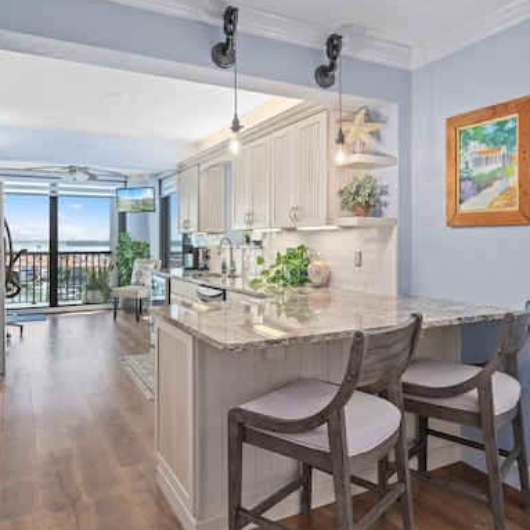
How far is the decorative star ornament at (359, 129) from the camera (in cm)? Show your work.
Edges: (366, 107), (366, 149)
True span: about 26.7 cm
Span in pixels = 149 - 107 = 42 px
Focal length: about 480 px
Distance = focal length * true span / span in pixels = 480 * 26.7 / 42 = 305.1 cm
